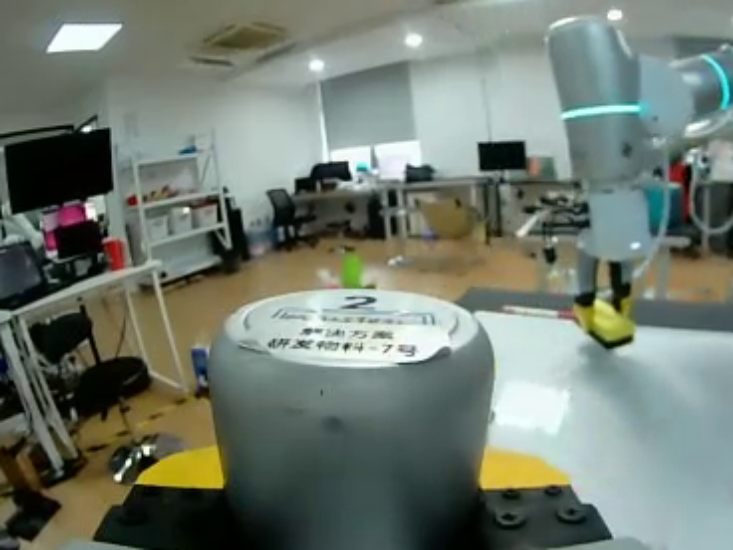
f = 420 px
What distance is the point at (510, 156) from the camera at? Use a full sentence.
By my estimate, the point at (510, 156) is 4.52 meters from the camera.
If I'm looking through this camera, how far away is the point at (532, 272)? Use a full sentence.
Seen from the camera, the point at (532, 272) lies at a depth of 3.62 meters.
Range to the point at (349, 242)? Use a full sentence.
The camera sees the point at (349, 242) at a depth of 5.55 meters.
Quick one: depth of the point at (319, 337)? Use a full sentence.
The point at (319, 337) lies at roughly 0.07 meters from the camera.
